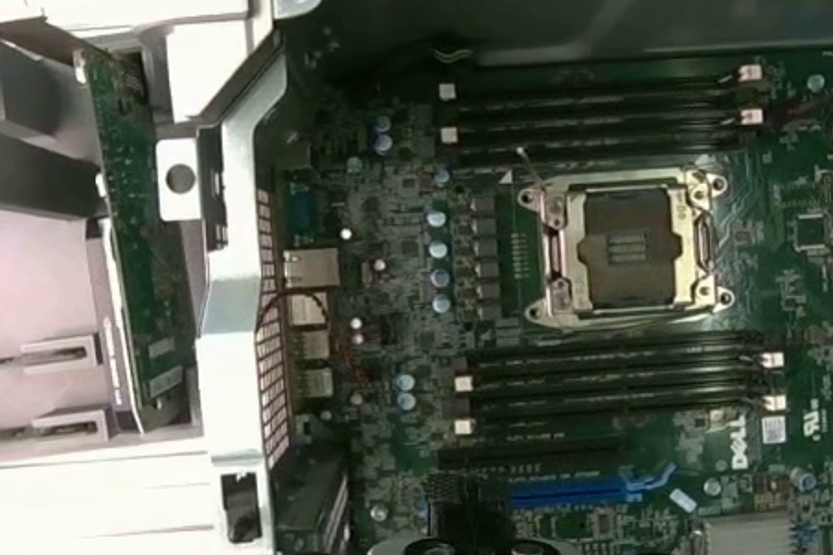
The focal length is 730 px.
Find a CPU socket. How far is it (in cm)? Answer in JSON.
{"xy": [627, 245], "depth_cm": 35.1}
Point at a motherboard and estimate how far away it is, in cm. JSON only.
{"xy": [607, 291], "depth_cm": 35.1}
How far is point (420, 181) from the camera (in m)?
0.352
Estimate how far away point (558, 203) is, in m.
0.350
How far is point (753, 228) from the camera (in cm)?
35.5
